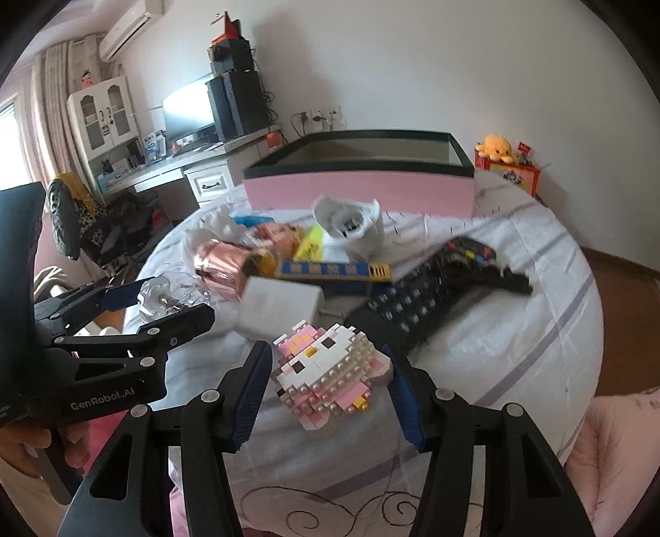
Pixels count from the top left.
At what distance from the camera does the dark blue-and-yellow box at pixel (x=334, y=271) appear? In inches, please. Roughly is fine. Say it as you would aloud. Seven inches
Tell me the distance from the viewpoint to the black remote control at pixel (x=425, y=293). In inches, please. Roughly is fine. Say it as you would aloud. Six inches
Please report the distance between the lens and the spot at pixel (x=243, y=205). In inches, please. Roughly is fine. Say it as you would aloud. Fourteen inches
